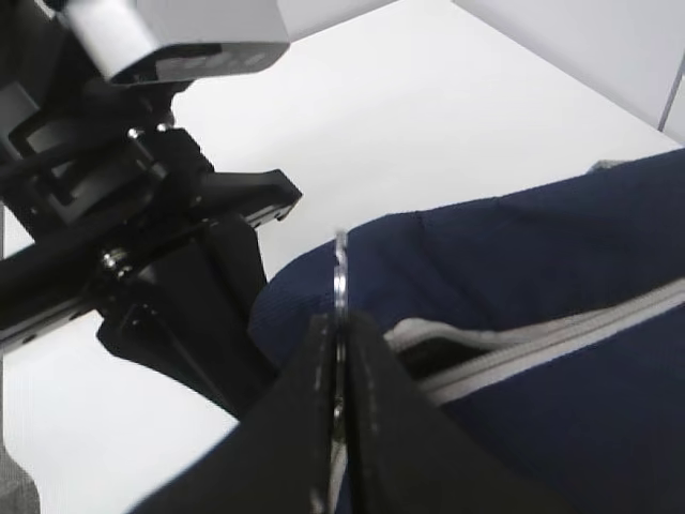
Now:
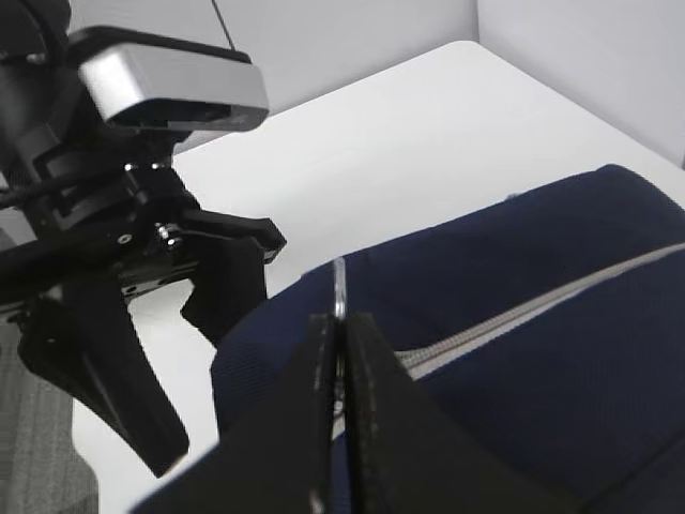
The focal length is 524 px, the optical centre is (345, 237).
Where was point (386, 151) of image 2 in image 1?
[349, 118]
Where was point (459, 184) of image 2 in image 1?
[430, 154]
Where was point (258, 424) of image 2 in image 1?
on the gripper
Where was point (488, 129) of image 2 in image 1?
[455, 95]
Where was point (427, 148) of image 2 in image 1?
[393, 115]
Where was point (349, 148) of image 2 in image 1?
[308, 114]
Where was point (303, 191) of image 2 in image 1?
[260, 160]
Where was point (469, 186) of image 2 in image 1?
[440, 156]
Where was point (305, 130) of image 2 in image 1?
[258, 93]
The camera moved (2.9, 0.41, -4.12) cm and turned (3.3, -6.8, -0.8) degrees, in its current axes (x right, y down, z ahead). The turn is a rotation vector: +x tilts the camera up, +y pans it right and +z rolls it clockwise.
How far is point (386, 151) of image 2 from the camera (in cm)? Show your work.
Match in image 1: (349, 118)
Lens distortion: small
Corrected for the turn = (349, 118) rotated by (-3.3, 6.8, 0.8) degrees = (413, 149)
Disparity in x = 413 - 386 = 27 px
Pixels from centre = 413 - 345 = 68 px
Depth = (focal length * move right - pixels from centre * move ahead) / disparity = (524 * 2.9 - 68 * (-4.12)) / 27 = (1519.6 - (-280.16)) / 27 = 1799.76 / 27 = 66.7 cm
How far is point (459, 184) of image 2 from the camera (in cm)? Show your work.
Match in image 1: (430, 154)
Lens distortion: small
Corrected for the turn = (430, 154) rotated by (-3.3, 6.8, 0.8) degrees = (495, 185)
Disparity in x = 495 - 459 = 36 px
Pixels from centre = 495 - 345 = 150 px
Depth = (focal length * move right - pixels from centre * move ahead) / disparity = (524 * 2.9 - 150 * (-4.12)) / 36 = (1519.6 - (-618)) / 36 = 2137.6 / 36 = 59.4 cm
